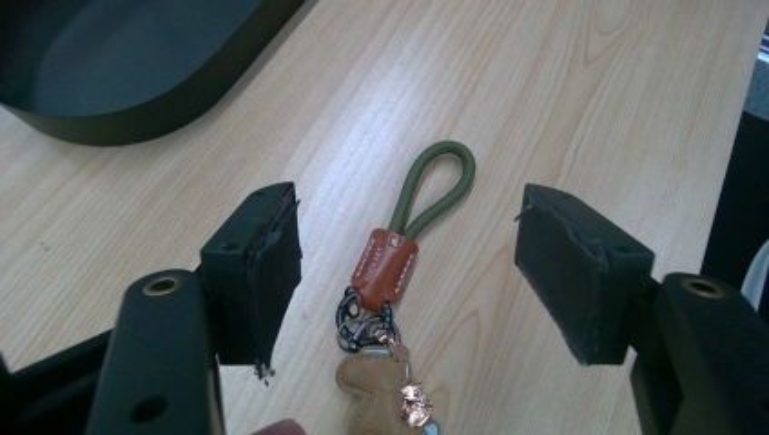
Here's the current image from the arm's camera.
From the keychain at (x=394, y=412), in which camera directions and by how much does the tan leather charm at (x=385, y=265) lie? Left/right, up/down, forward/back please. Use inches. Positive means right and up and forward. Return JSON.

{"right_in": -0.2, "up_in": 2.5, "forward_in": 0.7}

Is the width of the tan leather charm greater than 0.5 inches? Return JSON.

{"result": true}

